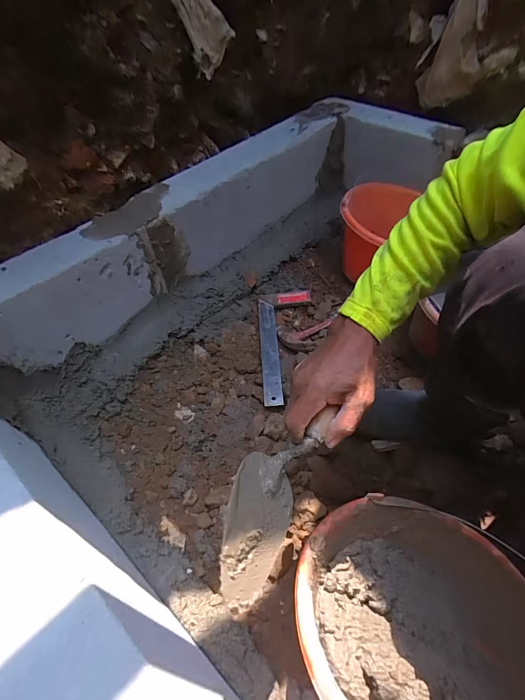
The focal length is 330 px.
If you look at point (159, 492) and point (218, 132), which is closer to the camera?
point (159, 492)

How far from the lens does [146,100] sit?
65.8 cm

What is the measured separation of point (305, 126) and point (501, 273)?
81.1cm

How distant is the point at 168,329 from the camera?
2.379 feet

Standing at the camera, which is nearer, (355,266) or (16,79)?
(16,79)

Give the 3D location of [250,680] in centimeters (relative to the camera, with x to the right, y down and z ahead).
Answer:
(-1.4, 37.7, 35.8)

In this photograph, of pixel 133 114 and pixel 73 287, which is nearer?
pixel 73 287

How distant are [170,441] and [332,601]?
367 millimetres

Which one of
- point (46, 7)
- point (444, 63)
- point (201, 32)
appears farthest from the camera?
point (444, 63)

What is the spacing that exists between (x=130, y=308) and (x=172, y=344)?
0.11 m

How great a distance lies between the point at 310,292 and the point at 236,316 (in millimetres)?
196

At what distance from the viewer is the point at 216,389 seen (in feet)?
2.21

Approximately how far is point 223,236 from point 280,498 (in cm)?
65.2

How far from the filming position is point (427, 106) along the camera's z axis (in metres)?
0.84

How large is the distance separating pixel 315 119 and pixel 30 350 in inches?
33.67

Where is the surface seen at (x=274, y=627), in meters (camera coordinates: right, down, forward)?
(0.016, 0.375, 0.426)

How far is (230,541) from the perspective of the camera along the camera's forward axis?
25.5 centimetres

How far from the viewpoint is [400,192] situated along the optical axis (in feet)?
2.56

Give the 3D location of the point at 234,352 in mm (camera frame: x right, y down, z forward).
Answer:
(-61, 9, 744)

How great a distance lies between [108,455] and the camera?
1.892ft

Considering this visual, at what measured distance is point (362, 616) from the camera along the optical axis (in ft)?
1.14

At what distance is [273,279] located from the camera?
33.95 inches

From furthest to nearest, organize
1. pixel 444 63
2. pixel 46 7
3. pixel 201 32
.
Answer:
pixel 444 63, pixel 201 32, pixel 46 7
